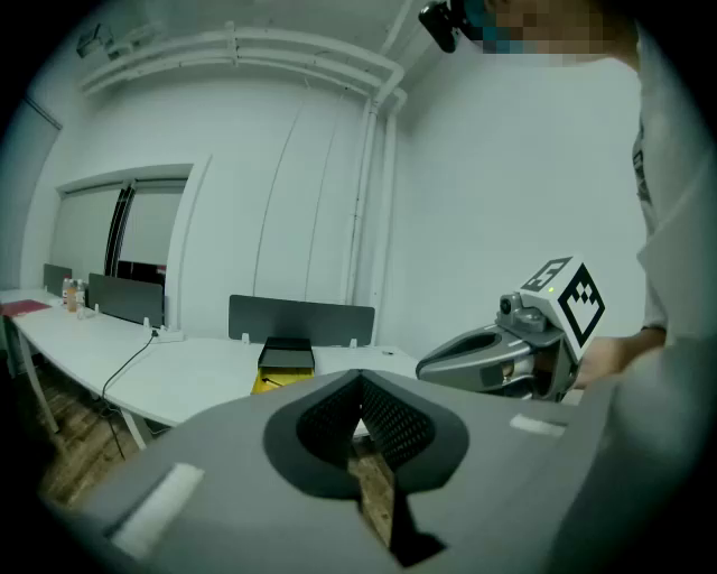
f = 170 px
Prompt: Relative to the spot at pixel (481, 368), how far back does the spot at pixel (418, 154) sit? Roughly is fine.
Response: It's 104 cm farther away.

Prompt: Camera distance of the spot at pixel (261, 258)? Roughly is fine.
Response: That's 90 cm.

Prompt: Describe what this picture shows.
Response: A wide-angle view from a gripper shows a white-walled room with long white tables and dark divider panels, while a person on the right holds another grey gripper with a marker cube on it.

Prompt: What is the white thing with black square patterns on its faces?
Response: It is a marker cube attached to a hand-held gripper.

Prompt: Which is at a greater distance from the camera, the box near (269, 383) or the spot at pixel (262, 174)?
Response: That would be the spot at pixel (262, 174).

